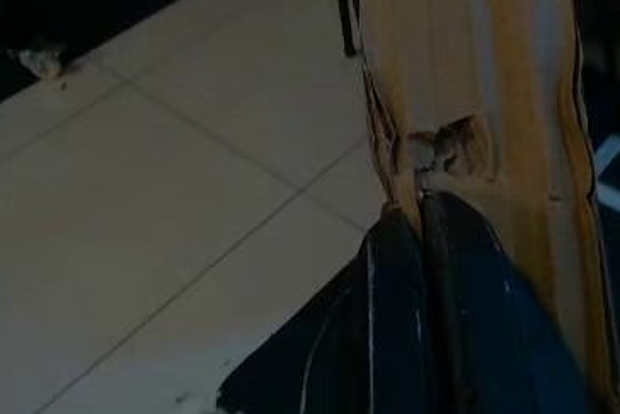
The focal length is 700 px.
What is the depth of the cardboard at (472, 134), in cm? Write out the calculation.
Physical span ~ 4.0 cm
Opposite edges: (372, 149), (584, 118)
Span in pixels = sqrt((584 - 372)**2 + (149 - 118)**2) = 214 px
Distance from the camera = focal length * physical span / span in pixels = 700 * 4.0 / 214 = 13.1 cm
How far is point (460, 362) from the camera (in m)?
0.071
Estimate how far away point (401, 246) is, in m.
0.100
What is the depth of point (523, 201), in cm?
11.6
